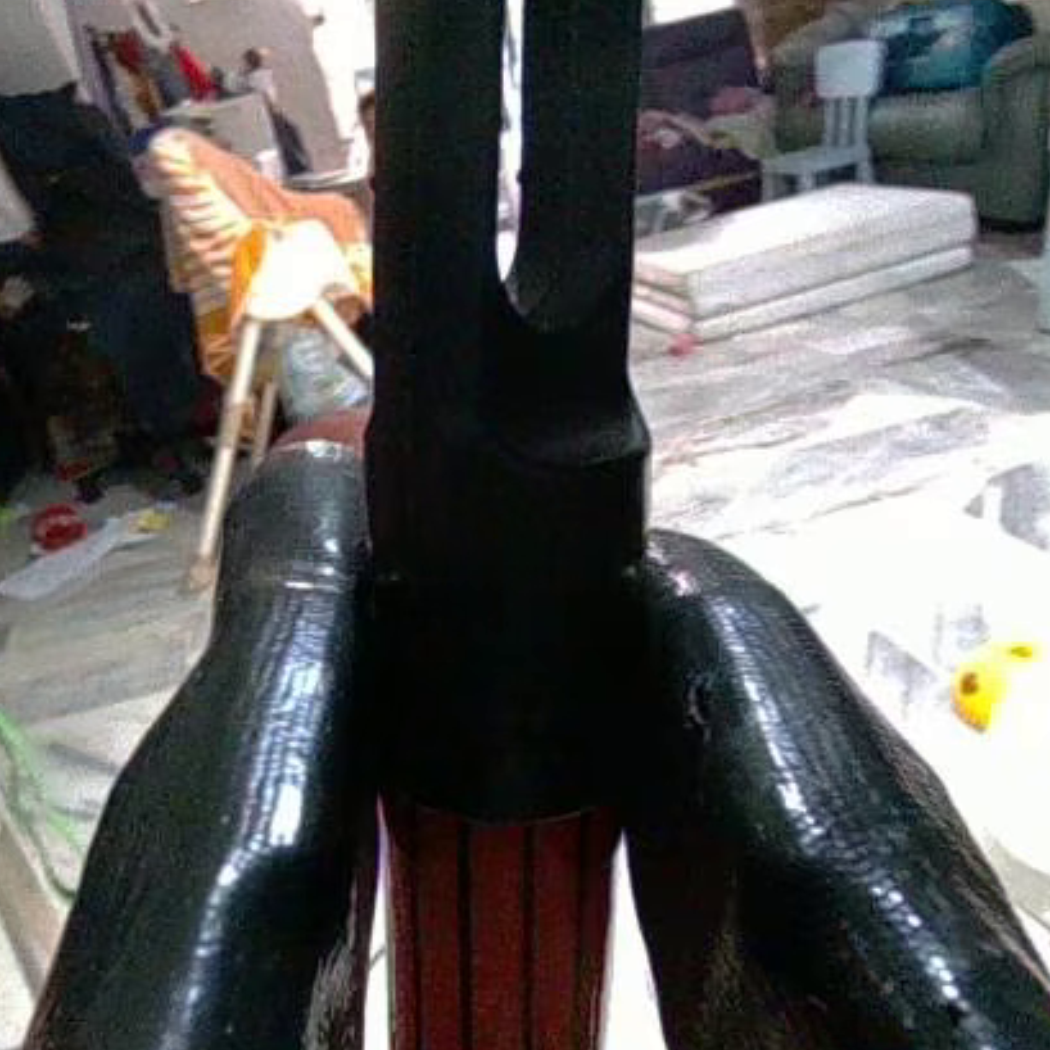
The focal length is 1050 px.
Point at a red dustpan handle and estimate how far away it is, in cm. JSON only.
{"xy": [494, 958], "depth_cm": 9.1}
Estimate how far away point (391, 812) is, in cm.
8.6
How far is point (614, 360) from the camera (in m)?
0.070
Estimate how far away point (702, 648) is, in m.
0.071
